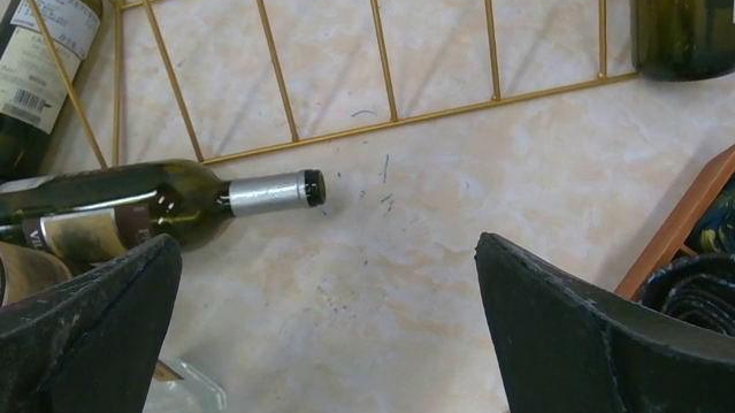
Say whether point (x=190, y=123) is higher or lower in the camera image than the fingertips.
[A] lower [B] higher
[B]

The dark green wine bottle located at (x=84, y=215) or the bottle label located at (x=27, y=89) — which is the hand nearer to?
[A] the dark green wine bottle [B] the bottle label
[A]

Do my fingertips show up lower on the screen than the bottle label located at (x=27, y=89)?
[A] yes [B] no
[A]

